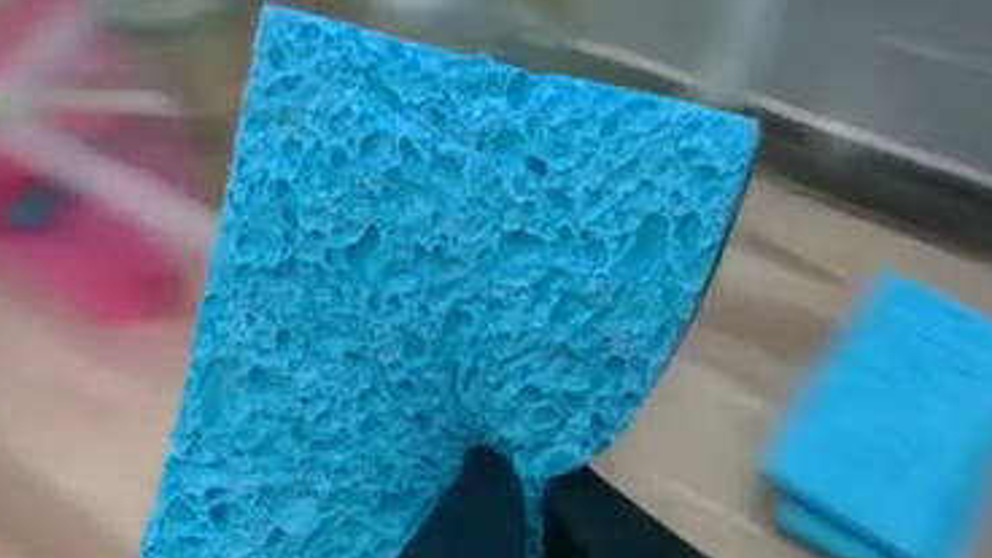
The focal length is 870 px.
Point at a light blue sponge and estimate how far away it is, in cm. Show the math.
Location: (475, 222)
Edge pixels: (195, 334), (617, 435)
Apparent size = √((617 − 195)² + (435 − 334)²) = 434 px
True size ≈ 5.5 cm
Depth = focal length × true size ÷ apparent size = 870 × 5.5 ÷ 434 = 11.0 cm
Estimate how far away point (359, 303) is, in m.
0.11
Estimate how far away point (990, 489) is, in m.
0.35
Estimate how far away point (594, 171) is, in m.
0.10
